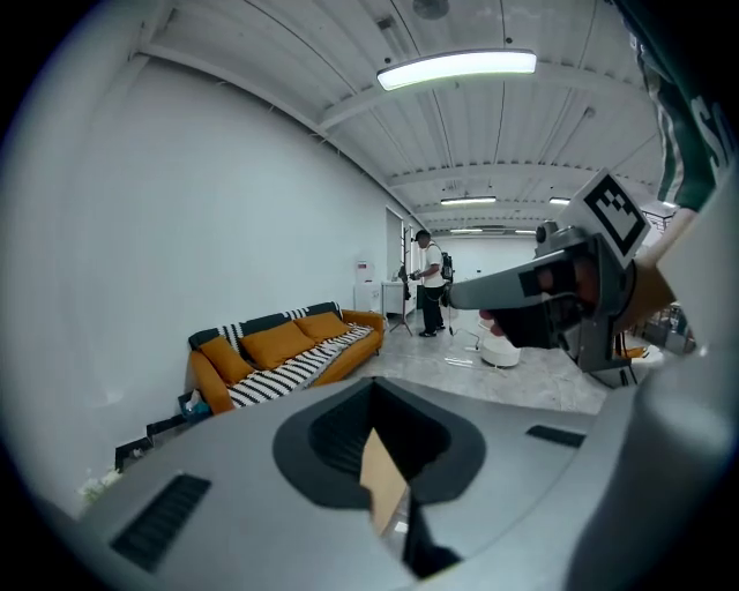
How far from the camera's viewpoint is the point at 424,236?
254.6 centimetres

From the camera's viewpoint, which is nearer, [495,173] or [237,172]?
[237,172]

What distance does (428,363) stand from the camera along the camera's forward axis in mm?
1842

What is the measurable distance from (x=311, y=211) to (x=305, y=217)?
0.115 meters

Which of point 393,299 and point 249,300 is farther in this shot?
point 393,299

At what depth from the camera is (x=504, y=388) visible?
1.241 meters

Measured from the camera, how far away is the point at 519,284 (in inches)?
4.45

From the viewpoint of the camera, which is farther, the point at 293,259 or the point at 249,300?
the point at 293,259

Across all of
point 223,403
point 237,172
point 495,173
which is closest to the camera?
point 223,403

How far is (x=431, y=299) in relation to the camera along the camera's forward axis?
2497 mm

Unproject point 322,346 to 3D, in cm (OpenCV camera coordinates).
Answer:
(-39.5, 44.0, 139.8)

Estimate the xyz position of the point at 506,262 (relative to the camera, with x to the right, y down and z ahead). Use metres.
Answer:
(4.640, -1.084, 5.018)

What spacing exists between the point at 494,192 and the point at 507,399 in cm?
424.3

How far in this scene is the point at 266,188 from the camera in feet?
4.143

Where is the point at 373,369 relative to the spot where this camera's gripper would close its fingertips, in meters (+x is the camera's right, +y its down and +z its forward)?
(0.029, 0.739, 1.630)

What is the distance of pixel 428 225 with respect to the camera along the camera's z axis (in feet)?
18.075

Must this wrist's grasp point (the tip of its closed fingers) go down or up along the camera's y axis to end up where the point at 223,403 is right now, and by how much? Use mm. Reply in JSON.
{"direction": "down", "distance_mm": 437}

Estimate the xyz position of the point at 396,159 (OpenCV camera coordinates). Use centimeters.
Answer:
(43.7, -221.2, 243.3)

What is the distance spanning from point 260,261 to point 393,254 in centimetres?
300.0

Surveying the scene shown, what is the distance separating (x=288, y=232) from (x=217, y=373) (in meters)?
1.305

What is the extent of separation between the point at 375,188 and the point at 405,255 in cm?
147.1

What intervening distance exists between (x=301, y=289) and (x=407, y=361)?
4.621ft

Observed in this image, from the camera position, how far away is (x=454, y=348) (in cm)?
218.6

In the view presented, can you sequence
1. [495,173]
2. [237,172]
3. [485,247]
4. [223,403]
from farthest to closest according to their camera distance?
[485,247] → [495,173] → [237,172] → [223,403]

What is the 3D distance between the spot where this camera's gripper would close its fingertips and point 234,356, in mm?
1246

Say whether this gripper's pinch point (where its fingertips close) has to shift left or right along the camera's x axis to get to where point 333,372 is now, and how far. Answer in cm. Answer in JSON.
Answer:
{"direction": "left", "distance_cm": 27.9}

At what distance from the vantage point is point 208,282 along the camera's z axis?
96.0 centimetres
